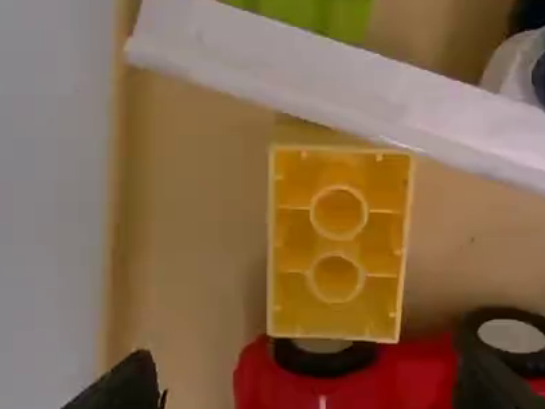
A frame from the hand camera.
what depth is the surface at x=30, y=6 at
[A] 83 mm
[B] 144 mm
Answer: [B]
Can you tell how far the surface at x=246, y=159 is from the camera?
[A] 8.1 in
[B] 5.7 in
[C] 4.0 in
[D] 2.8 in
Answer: [B]
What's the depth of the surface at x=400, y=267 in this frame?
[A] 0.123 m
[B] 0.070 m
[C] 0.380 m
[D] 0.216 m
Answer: [A]
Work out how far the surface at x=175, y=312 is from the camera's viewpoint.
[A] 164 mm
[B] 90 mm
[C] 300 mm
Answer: [A]
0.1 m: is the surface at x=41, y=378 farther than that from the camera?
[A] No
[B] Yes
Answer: [B]
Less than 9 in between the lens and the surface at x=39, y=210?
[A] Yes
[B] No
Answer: [A]
